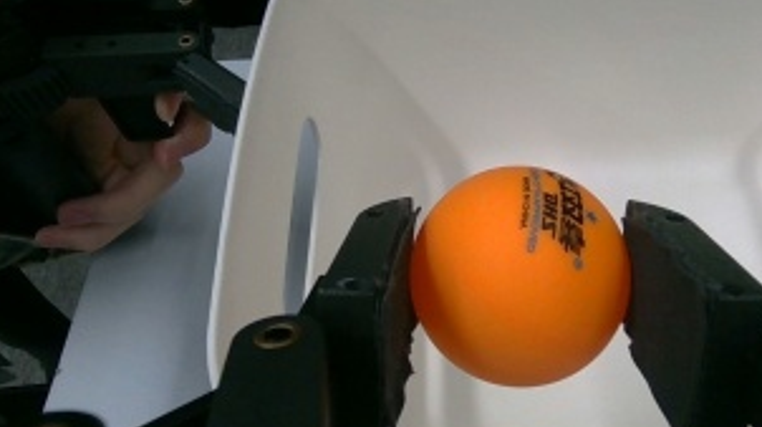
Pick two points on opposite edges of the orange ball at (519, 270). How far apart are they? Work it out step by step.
Actual size ≈ 3.2 cm
Edge pixels: (519, 168), (519, 385)
Apparent size = 385 − 168 = 217 px
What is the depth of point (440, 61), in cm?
24.9
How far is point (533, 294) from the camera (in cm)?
7.1
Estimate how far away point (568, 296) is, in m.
0.072
